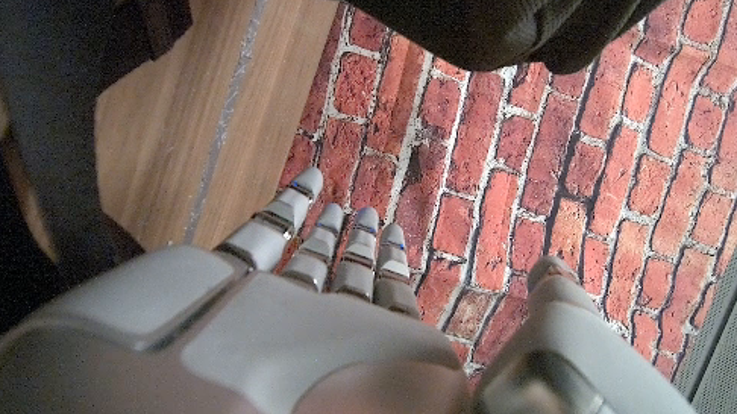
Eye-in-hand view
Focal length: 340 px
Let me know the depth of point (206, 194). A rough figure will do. 30 centimetres
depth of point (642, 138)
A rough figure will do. 56 centimetres
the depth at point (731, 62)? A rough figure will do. 55 centimetres
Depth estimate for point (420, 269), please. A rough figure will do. 53 centimetres
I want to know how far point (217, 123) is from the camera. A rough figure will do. 27 centimetres
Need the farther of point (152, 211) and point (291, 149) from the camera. point (291, 149)
